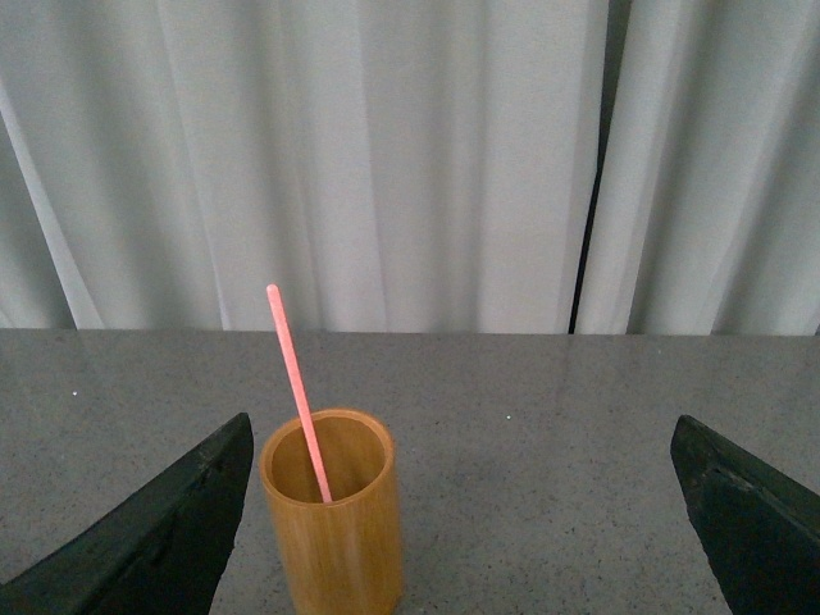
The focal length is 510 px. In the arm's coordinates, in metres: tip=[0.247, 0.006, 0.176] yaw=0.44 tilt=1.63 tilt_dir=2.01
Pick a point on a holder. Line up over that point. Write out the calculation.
Holder: at (331, 519)
Spot straight below the gripper: below the picture
Offset right in the picture ~ -0.055 m
Offset up in the picture ~ 0.113 m
Picture right, in the arm's axes = (cos(yaw), sin(yaw)) = (cos(0.44), sin(0.44)) = (0.905, 0.426)
Picture up, in the arm's axes = (-sin(yaw), cos(yaw)) = (-0.426, 0.905)
Move = offset right * picture right + offset up * picture up = -0.055 * (0.905, 0.426) + 0.113 * (-0.426, 0.905) = (-0.098, 0.079) m
Goal = tip + move = (0.247, 0.006) + (-0.098, 0.079) = (0.149, 0.085) m
Length of the move = sqrt((-0.098)**2 + 0.079**2) = 0.126 m
Lined up to begin with (within 0.02 m)? 0.126 >= 0.02, so no
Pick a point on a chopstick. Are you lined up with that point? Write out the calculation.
Chopstick: at (296, 386)
Spot straight below the gripper: below the picture
Offset right in the picture ~ -0.083 m
Offset up in the picture ~ 0.181 m
Picture right, in the arm's axes = (cos(yaw), sin(yaw)) = (cos(0.44), sin(0.44)) = (0.905, 0.426)
Picture up, in the arm's axes = (-sin(yaw), cos(yaw)) = (-0.426, 0.905)
Move = offset right * picture right + offset up * picture up = -0.083 * (0.905, 0.426) + 0.181 * (-0.426, 0.905) = (-0.152, 0.128) m
Goal = tip + move = (0.247, 0.006) + (-0.152, 0.128) = (0.095, 0.134) m
Length of the move = sqrt((-0.152)**2 + 0.128**2) = 0.199 m
Lined up (within 0.02 m)? 0.199 >= 0.02, so no
